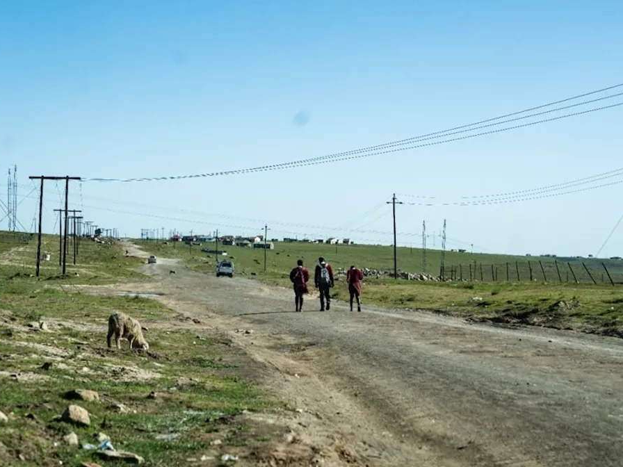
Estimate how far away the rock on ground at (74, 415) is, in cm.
896.1
